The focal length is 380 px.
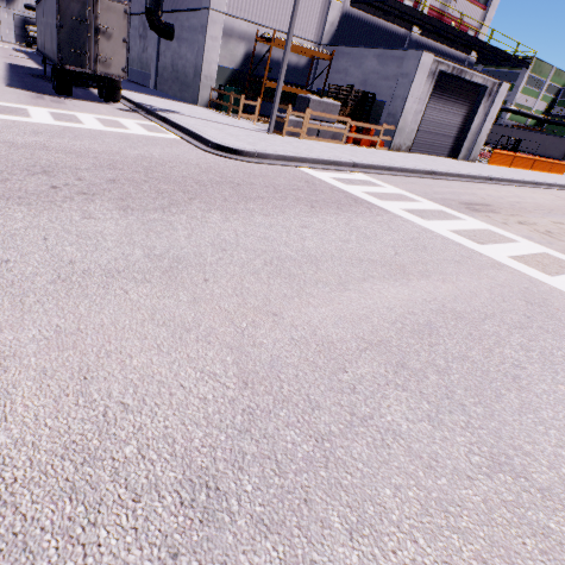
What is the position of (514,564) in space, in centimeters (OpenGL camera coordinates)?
(130, -159, -232)

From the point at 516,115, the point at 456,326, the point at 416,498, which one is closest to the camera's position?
the point at 416,498

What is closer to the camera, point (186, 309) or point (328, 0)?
point (186, 309)

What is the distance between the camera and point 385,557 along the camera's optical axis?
2.15 m

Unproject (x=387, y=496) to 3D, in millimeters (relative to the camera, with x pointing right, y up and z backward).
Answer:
(640, -1333, -2484)

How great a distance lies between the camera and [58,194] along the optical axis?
221 inches

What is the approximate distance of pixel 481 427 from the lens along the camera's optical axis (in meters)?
3.29

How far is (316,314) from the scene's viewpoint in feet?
14.0

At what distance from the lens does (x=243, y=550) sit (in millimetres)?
1978

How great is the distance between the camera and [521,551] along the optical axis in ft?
7.90

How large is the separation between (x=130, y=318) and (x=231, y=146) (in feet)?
29.8

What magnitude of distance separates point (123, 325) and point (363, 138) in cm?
1921

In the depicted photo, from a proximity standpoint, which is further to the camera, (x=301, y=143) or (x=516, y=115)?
(x=516, y=115)

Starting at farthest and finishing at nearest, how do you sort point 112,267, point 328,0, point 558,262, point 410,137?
point 328,0
point 410,137
point 558,262
point 112,267

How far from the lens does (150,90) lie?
82.4 ft

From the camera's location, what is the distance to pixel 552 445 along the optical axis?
3321mm

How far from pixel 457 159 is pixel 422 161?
23.4 ft

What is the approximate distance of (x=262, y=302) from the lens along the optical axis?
4.20m

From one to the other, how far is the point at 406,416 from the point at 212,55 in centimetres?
2313

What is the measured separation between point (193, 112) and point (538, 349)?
17.9 meters

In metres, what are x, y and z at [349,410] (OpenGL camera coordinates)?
(0.51, -1.00, -3.06)

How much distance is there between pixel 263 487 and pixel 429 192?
13.0 meters
